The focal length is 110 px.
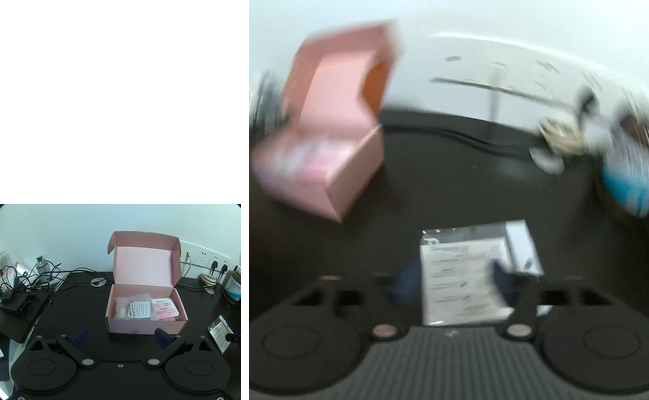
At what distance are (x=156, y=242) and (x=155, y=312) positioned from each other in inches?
7.40

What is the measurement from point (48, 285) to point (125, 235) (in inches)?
14.16

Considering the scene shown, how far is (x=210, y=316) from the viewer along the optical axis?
0.922 ft

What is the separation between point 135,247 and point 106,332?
24.1cm

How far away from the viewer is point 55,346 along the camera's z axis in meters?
0.075

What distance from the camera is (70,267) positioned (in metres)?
0.486

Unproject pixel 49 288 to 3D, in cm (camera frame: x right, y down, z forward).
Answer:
(-31.5, -6.4, 42.4)

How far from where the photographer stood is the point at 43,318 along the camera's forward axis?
28.3 cm

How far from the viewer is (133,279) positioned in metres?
0.296

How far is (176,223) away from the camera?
12.55 inches

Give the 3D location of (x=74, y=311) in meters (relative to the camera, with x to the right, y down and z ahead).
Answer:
(-0.135, 0.027, 0.306)

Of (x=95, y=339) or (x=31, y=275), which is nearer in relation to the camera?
(x=95, y=339)

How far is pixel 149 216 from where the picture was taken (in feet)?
1.053

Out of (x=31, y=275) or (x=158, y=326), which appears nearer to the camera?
(x=158, y=326)

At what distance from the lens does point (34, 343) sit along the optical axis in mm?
65

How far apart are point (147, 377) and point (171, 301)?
252 millimetres

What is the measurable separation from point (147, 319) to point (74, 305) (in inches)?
8.75

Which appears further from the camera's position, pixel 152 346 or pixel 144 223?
pixel 144 223

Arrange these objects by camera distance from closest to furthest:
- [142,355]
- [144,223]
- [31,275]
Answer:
[142,355], [144,223], [31,275]

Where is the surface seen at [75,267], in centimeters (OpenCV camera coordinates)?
(-21.8, -16.8, 48.5)

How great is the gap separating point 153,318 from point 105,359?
0.436 ft

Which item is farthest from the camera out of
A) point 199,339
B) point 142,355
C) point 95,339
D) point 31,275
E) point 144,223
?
point 31,275

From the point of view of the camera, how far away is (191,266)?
429 mm
